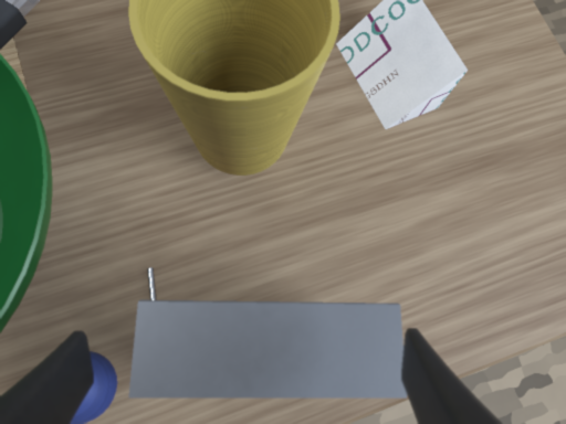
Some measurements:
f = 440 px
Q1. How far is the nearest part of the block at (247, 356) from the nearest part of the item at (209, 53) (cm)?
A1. 6.7 centimeters

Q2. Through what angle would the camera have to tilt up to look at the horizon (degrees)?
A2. 73 degrees

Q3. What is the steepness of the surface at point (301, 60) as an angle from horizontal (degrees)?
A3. 83 degrees

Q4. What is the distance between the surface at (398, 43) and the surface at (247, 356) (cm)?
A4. 19.7 centimeters

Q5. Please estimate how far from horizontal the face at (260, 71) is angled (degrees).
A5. 83 degrees

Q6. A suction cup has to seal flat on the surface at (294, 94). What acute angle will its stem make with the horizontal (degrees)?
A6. 7 degrees

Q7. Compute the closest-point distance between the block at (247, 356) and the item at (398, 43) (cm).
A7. 11.2 centimeters

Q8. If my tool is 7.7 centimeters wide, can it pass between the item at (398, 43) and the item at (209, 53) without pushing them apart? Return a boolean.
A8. false

